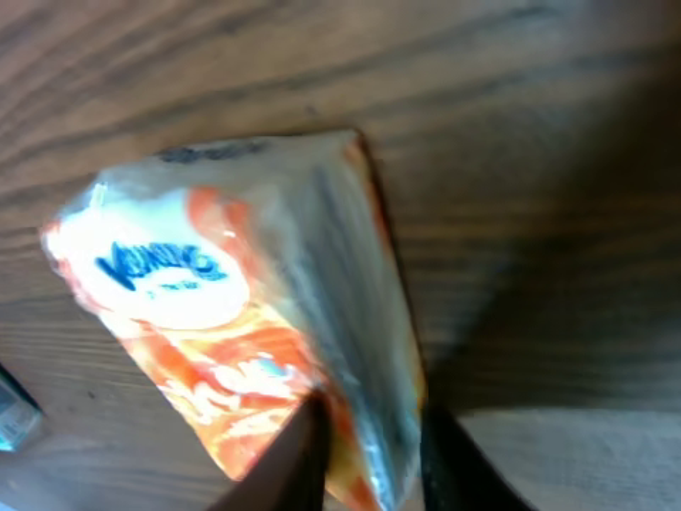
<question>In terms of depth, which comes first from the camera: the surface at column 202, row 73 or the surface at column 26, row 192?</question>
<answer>the surface at column 202, row 73</answer>
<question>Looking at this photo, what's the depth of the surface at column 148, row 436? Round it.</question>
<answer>8 inches</answer>
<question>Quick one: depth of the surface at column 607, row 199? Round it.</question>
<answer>2 inches</answer>
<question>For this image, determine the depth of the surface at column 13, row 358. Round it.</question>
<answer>9 inches</answer>
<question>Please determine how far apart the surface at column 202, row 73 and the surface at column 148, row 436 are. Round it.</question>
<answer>7 inches</answer>
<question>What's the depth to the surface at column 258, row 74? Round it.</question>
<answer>3 inches</answer>
